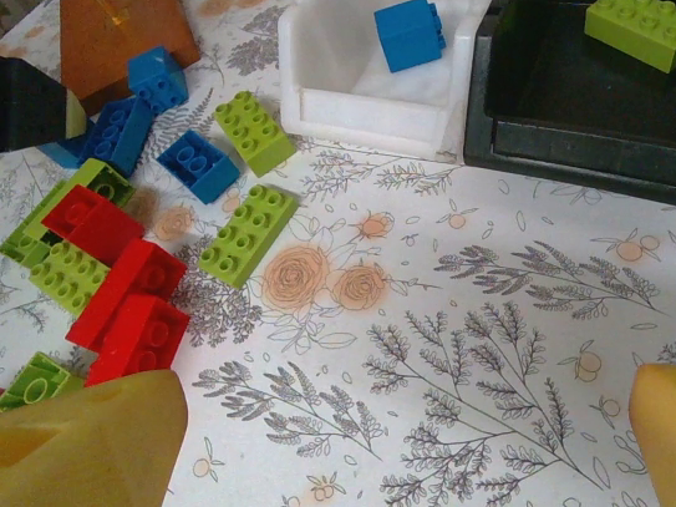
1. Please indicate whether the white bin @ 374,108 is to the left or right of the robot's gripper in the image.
left
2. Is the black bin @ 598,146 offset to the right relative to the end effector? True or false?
True.
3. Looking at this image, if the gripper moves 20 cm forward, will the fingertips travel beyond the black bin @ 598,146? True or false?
True.
